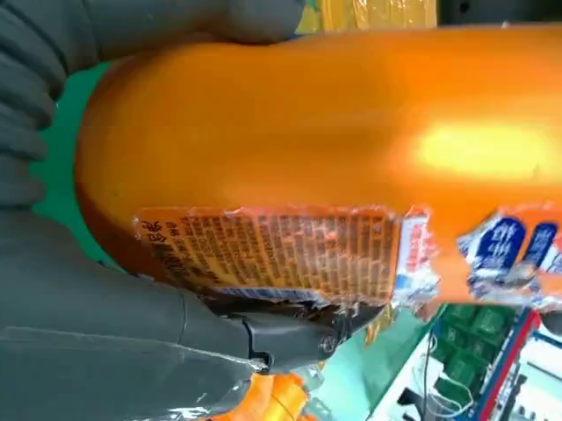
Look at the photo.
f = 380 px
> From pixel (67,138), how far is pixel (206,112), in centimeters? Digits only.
16.6
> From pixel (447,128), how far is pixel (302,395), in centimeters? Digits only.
38.4
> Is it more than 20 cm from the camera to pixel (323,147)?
no
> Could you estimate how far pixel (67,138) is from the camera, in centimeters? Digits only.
22.3
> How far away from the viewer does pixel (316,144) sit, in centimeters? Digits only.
8.7
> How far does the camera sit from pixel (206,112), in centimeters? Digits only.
9.4
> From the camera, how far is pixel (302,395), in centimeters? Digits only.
39.9
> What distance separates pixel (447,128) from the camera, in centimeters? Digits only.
8.0
